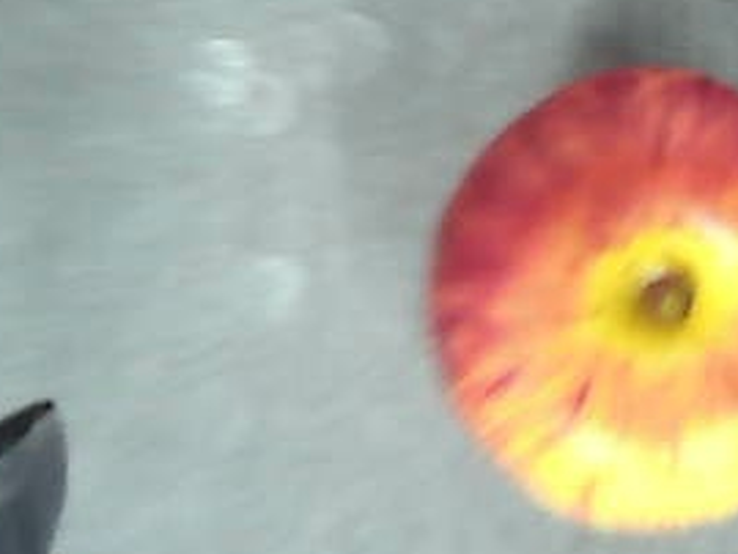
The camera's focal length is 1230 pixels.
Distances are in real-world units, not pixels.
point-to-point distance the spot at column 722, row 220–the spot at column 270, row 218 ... 5 inches
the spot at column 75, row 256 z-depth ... 11 inches
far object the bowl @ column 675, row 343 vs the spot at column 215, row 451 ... Not in the image
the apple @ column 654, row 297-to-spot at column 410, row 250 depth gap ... 3 inches
